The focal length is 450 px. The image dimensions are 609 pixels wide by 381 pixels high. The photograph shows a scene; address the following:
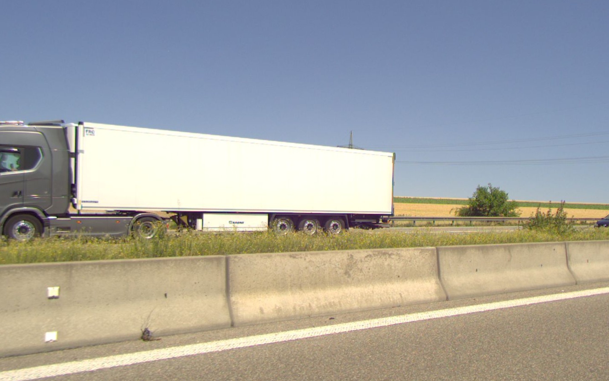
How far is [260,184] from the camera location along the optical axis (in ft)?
61.3

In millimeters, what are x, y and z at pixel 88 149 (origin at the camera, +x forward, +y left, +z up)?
(15776, 7334, 1320)

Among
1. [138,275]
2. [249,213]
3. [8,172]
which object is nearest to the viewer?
[138,275]

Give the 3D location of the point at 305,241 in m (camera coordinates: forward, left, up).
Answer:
(7.65, -0.02, -0.83)

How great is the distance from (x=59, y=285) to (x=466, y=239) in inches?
256

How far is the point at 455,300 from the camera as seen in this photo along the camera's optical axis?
6.82m

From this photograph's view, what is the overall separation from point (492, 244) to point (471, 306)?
187 cm

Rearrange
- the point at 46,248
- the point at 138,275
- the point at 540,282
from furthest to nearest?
the point at 540,282 → the point at 46,248 → the point at 138,275

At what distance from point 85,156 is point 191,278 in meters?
12.2

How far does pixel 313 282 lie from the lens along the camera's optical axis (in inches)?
240

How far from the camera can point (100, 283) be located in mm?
4843

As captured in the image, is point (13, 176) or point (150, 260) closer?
point (150, 260)

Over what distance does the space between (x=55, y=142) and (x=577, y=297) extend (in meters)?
15.5

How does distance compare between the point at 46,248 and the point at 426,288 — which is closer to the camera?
the point at 46,248

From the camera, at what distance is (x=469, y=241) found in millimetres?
7904

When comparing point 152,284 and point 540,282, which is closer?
point 152,284

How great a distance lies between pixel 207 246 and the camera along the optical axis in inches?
265

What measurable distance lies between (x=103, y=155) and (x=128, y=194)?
1500mm

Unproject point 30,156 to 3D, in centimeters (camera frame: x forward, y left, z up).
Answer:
(1507, 886, 106)

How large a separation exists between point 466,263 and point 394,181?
14.6 meters

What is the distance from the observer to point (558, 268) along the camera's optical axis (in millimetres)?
8627

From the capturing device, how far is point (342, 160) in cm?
2052

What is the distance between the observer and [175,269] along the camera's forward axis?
207 inches
